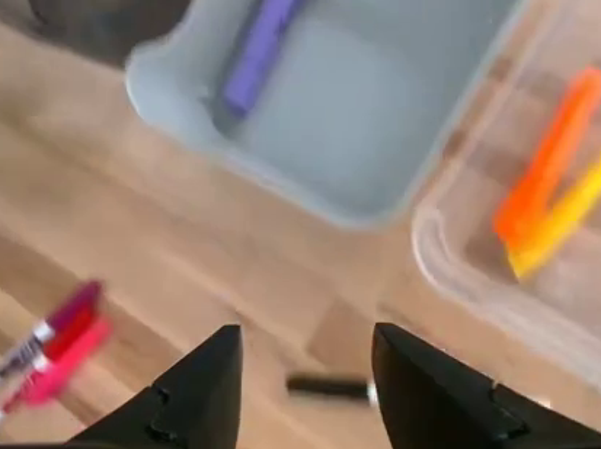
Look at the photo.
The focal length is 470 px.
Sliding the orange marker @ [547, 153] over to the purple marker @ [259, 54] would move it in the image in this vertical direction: up.
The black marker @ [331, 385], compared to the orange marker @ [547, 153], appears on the left side in the image.
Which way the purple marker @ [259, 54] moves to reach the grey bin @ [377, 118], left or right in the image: right.
